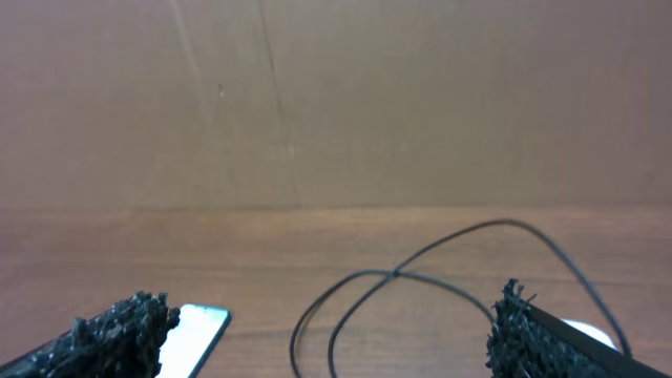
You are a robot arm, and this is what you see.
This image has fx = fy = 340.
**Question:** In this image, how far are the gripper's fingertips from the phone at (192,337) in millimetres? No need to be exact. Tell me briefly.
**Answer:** Looks like 378 mm.

